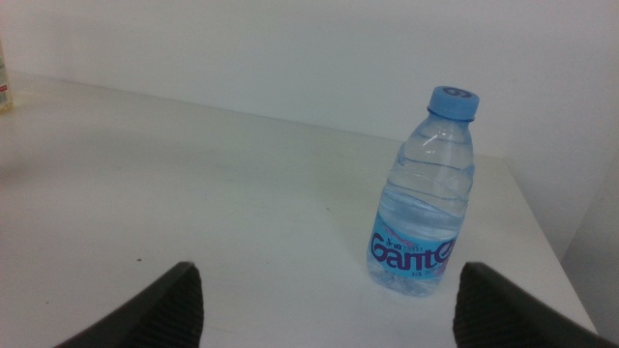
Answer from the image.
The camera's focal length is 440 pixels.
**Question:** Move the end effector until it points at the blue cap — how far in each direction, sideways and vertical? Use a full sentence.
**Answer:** Getting the TCP in line with the blue cap takes 0.089 m right and 0.015 m up.

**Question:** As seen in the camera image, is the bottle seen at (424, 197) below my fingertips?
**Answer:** No.

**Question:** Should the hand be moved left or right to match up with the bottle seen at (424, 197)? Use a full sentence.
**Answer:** To bring the tool in line with the bottle seen at (424, 197), nudge it right.

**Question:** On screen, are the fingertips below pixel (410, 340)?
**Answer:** No.

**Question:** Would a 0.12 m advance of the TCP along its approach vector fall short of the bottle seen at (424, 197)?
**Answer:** Yes

